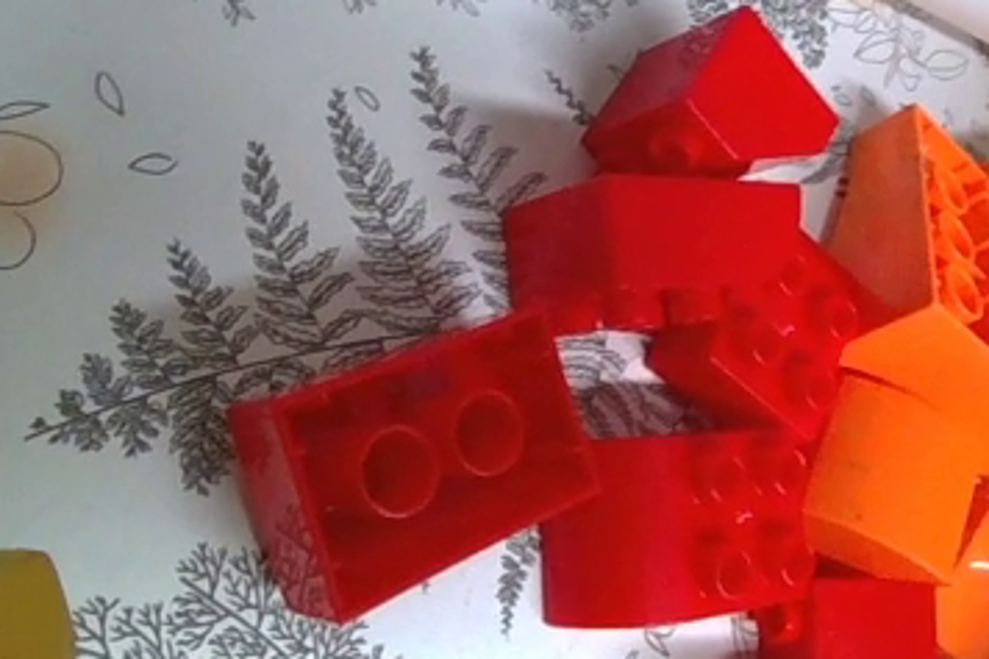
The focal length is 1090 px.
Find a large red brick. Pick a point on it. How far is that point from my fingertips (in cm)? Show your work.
Where the fingertips would meet: pixel (602, 592), depth ≈ 9.4 cm
Large red brick: pixel (412, 460), depth ≈ 15.8 cm
Forward = object depth - fingertip depth = 15.8 - 9.4 = 6.4 cm
Right of the fingertips ≈ -2.6 cm
Down from the fingertips ≈ 0.4 cm
Straight-line distance = √(forward² + right² + down²) = √(6.4² + (-2.6)² + 0.4²) = 6.9 cm
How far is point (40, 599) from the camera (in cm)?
9.0
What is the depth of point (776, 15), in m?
0.261
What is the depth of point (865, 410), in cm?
21.9
